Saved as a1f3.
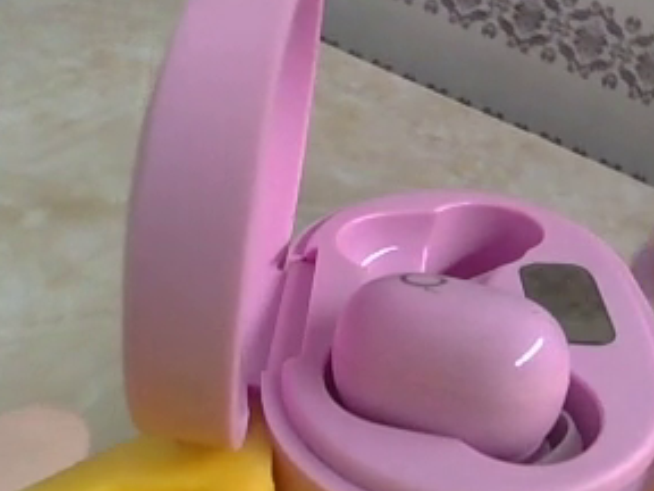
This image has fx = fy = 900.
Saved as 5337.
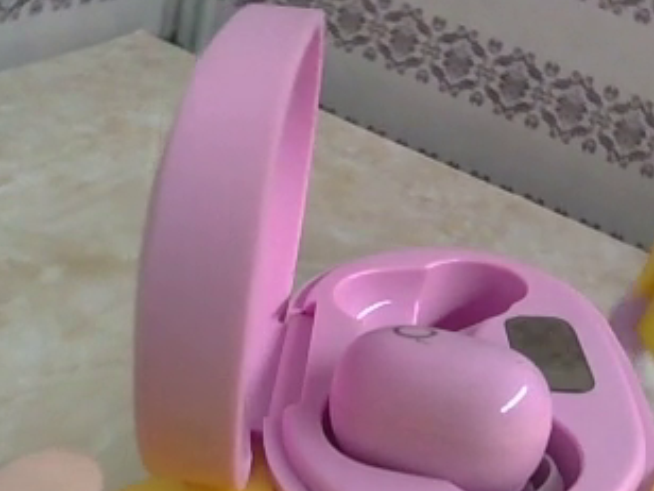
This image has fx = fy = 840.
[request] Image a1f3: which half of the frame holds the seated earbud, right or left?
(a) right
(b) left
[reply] (a)
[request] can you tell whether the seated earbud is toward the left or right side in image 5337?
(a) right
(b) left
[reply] (a)
